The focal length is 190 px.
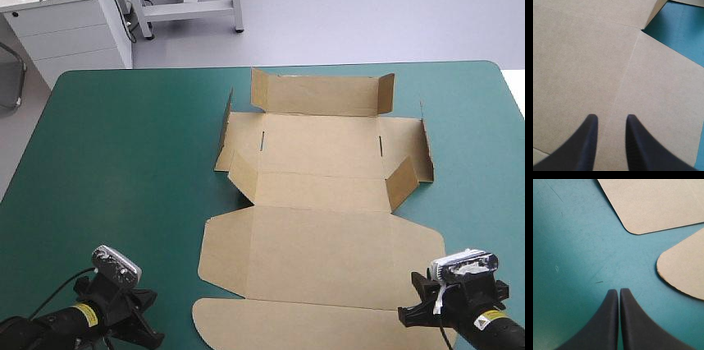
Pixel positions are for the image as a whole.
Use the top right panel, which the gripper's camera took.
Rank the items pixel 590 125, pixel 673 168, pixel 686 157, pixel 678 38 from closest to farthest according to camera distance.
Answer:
pixel 673 168, pixel 590 125, pixel 686 157, pixel 678 38

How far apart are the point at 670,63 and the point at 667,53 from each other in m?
0.02

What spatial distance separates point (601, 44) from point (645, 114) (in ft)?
0.39

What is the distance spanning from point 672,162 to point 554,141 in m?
0.17

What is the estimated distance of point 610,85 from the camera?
0.25 m

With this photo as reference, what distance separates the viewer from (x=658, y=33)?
11.21 inches

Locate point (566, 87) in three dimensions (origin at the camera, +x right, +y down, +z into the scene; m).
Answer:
(-0.066, 0.003, 0.247)

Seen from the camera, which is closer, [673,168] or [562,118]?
[673,168]

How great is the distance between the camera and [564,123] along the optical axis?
22.7 cm

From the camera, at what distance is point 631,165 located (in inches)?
4.02

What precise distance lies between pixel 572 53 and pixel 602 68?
0.05 meters

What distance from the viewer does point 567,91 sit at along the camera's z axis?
0.802 feet

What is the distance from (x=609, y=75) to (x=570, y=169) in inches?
7.62

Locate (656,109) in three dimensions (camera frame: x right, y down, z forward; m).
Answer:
(0.045, 0.028, 0.234)

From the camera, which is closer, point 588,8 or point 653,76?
point 653,76

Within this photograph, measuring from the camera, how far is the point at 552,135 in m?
0.22

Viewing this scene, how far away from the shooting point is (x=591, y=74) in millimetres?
255

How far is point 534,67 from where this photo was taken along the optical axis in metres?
0.26

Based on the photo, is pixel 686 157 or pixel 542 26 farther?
pixel 542 26

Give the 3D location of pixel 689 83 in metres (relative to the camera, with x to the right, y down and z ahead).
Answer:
(0.089, -0.003, 0.249)

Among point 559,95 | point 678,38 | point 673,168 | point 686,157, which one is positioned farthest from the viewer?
point 678,38

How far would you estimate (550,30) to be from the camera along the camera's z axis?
0.29m

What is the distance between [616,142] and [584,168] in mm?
149
